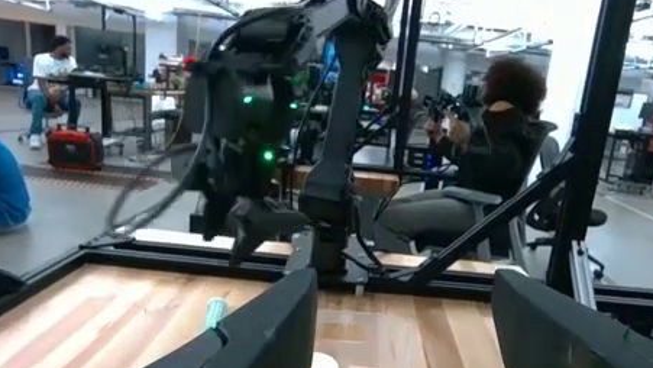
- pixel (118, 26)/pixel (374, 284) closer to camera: pixel (374, 284)
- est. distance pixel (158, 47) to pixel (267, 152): 495.3 centimeters
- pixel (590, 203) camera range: 67.3 centimeters
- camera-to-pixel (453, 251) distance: 72.6 centimeters
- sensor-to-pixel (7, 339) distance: 53.7 centimeters
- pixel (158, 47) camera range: 498.2 centimeters
